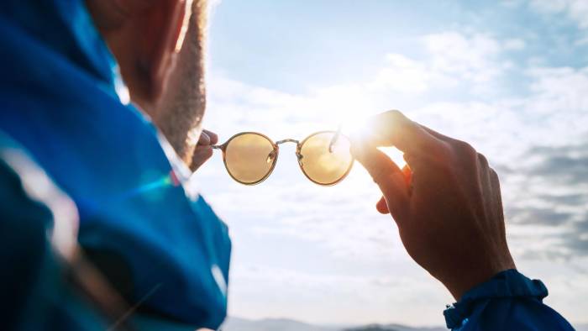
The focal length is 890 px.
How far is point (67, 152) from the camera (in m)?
0.362
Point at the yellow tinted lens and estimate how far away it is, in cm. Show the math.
Location: (249, 158)
Edge pixels: (227, 167), (273, 147)
Size in pixels = sqrt((273 - 227)^2 + (167 - 147)^2) = 50 px
Physical size: about 4.9 cm
Depth = focal length * physical size / size in pixels = 890 * 4.9 / 50 = 87.2 cm
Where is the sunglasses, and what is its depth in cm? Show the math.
Location: (310, 156)
Edge pixels: (212, 146), (352, 156)
Size in pixels = sqrt((352 - 212)^2 + (156 - 146)^2) = 140 px
Physical size: about 13.4 cm
Depth = focal length * physical size / size in pixels = 890 * 13.4 / 140 = 85.2 cm
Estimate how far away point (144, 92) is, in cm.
41.6
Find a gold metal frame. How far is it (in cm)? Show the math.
Location: (276, 152)
Edge pixels: (212, 147), (352, 159)
Size in pixels = sqrt((352 - 212)^2 + (159 - 147)^2) = 141 px
Physical size: about 13.6 cm
Depth = focal length * physical size / size in pixels = 890 * 13.6 / 141 = 85.8 cm
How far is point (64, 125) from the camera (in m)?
0.366
